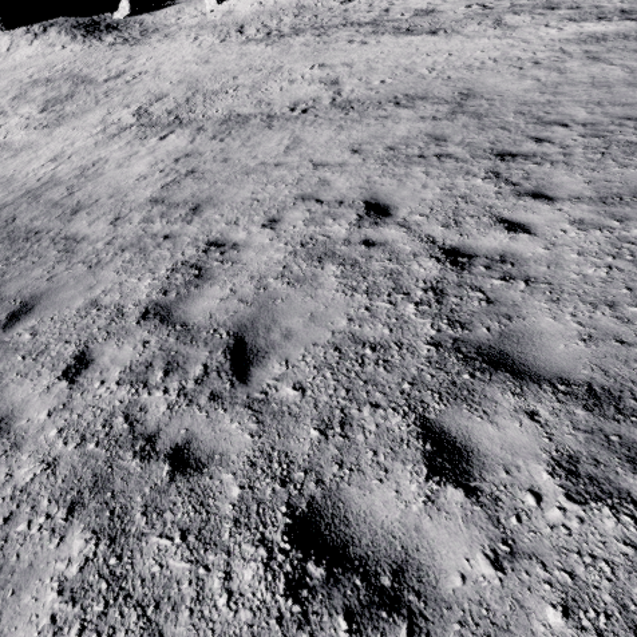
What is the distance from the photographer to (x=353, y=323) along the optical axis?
461 cm

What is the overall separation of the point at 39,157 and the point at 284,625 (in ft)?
73.8

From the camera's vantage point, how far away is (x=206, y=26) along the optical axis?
148ft

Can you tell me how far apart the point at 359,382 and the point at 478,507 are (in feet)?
4.86

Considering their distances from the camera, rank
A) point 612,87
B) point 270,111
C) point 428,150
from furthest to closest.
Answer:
point 270,111
point 612,87
point 428,150

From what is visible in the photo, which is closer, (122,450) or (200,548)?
(200,548)

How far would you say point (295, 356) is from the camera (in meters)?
4.29

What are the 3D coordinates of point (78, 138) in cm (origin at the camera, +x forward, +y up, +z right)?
(2107, 854, -1141)

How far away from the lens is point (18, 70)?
1957 inches

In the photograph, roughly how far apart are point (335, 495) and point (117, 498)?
1.65 m

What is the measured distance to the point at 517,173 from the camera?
7.49 m

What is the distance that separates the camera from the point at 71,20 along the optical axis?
64.7 meters

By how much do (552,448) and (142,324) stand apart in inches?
185

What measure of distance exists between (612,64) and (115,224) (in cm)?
1470

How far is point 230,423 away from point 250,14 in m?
51.0

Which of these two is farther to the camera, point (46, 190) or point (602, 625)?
point (46, 190)

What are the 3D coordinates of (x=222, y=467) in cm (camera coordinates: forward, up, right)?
(325, -114, -72)

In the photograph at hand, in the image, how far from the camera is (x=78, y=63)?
44429mm

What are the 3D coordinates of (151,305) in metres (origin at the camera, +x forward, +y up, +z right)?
(5.88, 0.16, -2.24)

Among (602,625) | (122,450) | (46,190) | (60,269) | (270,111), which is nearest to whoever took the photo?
(602,625)

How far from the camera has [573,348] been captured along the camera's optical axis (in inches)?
143

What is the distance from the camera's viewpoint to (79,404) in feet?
14.1

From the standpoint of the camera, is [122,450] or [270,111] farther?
[270,111]
